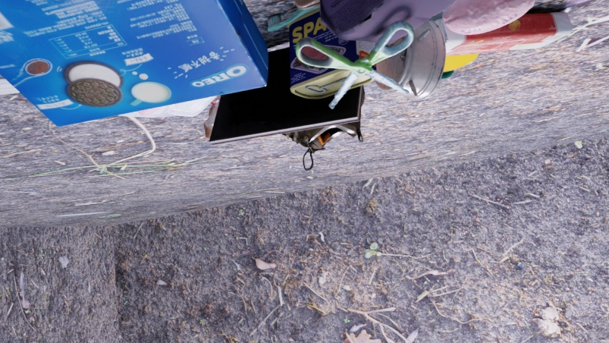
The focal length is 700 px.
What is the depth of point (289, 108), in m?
0.898
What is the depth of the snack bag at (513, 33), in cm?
94.5
